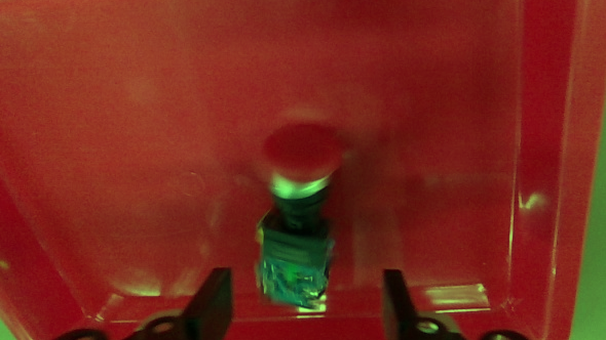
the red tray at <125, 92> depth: 203 mm
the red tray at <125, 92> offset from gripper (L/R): Left 96 mm
